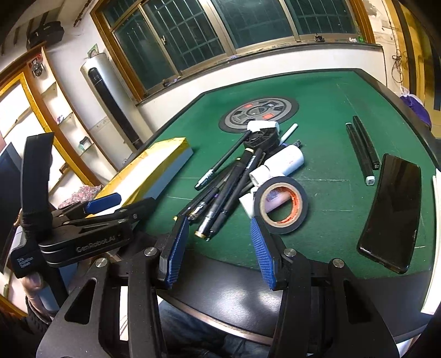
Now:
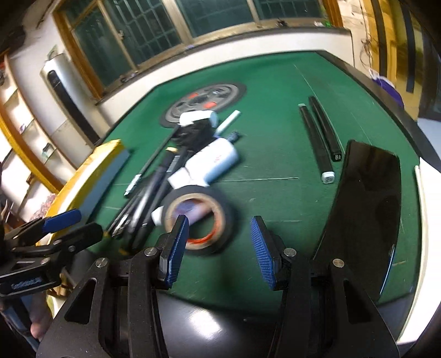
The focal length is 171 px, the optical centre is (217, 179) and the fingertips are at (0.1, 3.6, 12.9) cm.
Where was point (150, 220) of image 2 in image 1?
[230, 208]
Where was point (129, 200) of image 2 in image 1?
[202, 190]
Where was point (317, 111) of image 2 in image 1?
[360, 128]
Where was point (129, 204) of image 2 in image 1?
[205, 193]
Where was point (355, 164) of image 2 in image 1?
[389, 172]
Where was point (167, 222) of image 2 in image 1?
[259, 207]
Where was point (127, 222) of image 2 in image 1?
[204, 208]
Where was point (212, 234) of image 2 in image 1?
[292, 216]
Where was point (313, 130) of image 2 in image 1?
[358, 144]
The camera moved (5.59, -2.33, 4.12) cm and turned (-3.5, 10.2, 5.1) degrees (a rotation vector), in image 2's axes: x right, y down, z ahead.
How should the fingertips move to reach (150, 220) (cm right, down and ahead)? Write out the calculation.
In image 1: (230, 208)
Lens distortion: too large to triangulate
Depth ≈ 18.4 cm
Right of the camera ≈ -7.9 cm
Down from the camera ≈ 4.8 cm
Offset = (right, down, depth) - fingertips = (-7.9, 4.8, 18.4) - (0.1, 3.6, 12.9) = (-8.0, 1.2, 5.5) cm
Between the fingers? no
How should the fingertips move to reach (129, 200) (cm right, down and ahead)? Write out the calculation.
In image 1: (202, 190)
Lens distortion: too large to triangulate
Depth ≈ 21.2 cm
Right of the camera ≈ -12.3 cm
Down from the camera ≈ 2.8 cm
Offset = (right, down, depth) - fingertips = (-12.3, 2.8, 21.2) - (0.1, 3.6, 12.9) = (-12.4, -0.8, 8.3) cm
Between the fingers? no
